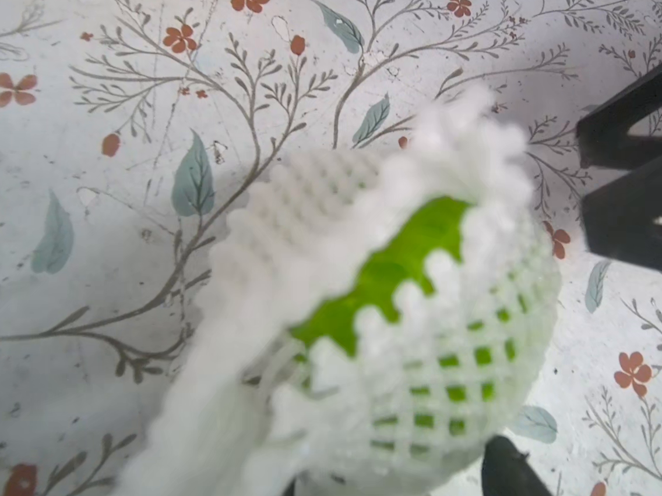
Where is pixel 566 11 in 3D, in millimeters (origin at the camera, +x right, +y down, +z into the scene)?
(133, -126, 199)

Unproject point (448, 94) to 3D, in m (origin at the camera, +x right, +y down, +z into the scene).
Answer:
(0.055, -0.067, 0.174)

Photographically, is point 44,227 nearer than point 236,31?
Yes

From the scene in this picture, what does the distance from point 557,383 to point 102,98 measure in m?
0.199

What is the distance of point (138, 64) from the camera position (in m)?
0.160

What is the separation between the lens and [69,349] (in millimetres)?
133

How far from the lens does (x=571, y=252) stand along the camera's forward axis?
0.161 meters

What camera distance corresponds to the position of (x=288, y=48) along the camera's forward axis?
0.556 ft

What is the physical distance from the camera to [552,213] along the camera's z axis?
0.164 m

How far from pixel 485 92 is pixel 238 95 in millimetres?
111

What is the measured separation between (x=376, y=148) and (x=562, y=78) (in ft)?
0.372

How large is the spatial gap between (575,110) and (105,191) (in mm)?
208

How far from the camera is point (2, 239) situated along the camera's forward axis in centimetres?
14.0

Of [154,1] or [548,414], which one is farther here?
[154,1]

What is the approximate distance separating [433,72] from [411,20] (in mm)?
28

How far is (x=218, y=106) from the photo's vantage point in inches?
6.26

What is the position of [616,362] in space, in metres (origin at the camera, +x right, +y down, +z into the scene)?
(0.122, 0.046, 0.150)

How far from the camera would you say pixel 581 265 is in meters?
0.160

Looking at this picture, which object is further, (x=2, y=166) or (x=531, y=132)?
(x=531, y=132)

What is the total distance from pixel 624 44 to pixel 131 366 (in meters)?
0.279

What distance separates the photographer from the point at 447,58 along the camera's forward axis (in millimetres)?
179
